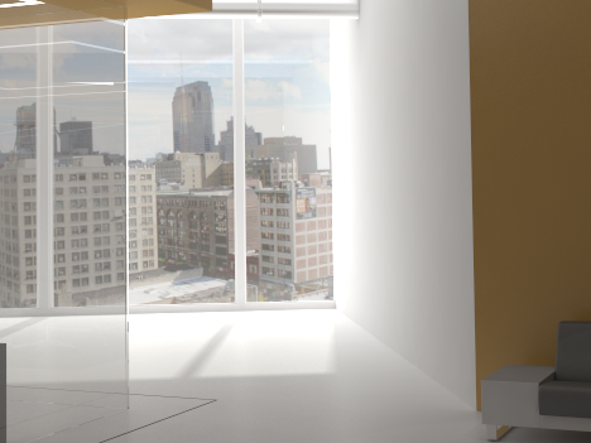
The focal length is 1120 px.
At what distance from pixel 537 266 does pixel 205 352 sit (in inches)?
190

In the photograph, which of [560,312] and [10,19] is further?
[560,312]

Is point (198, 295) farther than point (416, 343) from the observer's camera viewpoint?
Yes

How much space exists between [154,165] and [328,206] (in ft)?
8.76

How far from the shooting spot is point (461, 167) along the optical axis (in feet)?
30.0

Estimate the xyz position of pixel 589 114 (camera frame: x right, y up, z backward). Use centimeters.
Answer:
(223, 82, -845)

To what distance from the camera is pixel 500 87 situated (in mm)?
8728

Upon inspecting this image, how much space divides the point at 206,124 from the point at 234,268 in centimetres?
218

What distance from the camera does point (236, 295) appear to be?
54.9 ft

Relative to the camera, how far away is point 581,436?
7928 millimetres

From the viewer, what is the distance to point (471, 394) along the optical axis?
902 cm

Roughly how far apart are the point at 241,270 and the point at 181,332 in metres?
2.65

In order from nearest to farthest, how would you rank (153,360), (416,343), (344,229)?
(416,343) < (153,360) < (344,229)

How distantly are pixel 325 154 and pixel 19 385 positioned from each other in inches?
373

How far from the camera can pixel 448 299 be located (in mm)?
9707

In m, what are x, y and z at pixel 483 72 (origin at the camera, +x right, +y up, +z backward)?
(1.48, 1.18, -8.78)

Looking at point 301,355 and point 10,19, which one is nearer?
point 10,19

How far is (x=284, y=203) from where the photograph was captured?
16.8m

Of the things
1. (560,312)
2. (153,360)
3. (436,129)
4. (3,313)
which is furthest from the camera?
(153,360)

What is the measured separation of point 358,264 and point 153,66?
4.51 metres

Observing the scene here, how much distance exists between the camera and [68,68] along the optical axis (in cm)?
842

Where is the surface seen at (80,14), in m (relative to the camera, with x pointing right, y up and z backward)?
(-1.66, 1.59, -8.55)

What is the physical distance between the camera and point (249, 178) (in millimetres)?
16739
